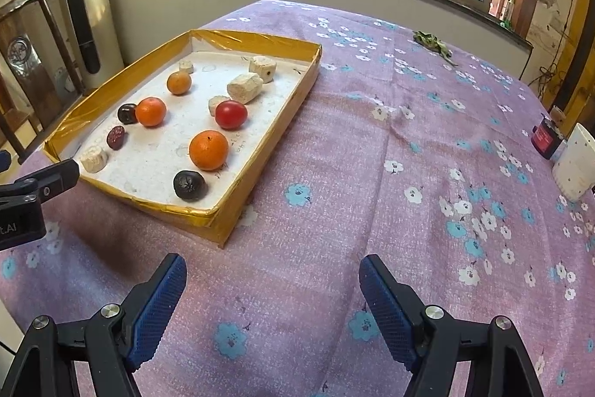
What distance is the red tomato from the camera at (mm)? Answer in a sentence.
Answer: Looking through the camera, the red tomato is about 257 mm away.
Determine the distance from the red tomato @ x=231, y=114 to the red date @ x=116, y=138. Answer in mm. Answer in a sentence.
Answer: A straight line from the red tomato to the red date would be 127 mm long.
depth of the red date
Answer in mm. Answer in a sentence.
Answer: From where the picture was taken, the red date is about 246 mm away.
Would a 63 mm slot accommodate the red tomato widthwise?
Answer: yes
